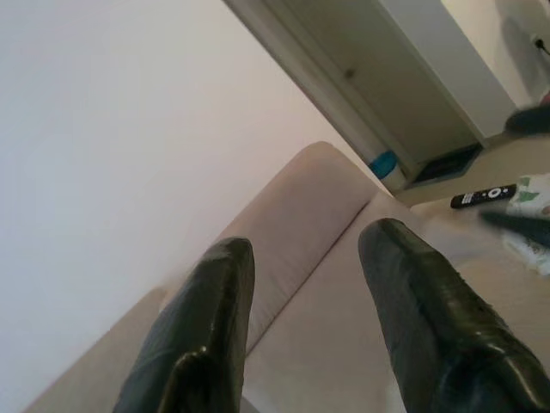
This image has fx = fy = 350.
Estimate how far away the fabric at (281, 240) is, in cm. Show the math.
Real span: about 20.9 cm
Opposite edges: (243, 210), (314, 267)
Apparent span = sqrt((314 - 243)^2 + (267 - 210)^2) = 91 px
Distance = focal length * real span / apparent span = 350 * 20.9 / 91 = 80.4 cm
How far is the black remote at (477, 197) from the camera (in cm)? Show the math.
Real span: about 14.7 cm
Opposite edges: (451, 203), (515, 189)
Apparent span = sqrt((515 - 451)^2 + (203 - 189)^2) = 66 px
Distance = focal length * real span / apparent span = 350 * 14.7 / 66 = 78.0 cm
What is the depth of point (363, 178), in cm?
86.1
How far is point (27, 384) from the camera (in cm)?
84.9
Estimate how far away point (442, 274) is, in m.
0.068
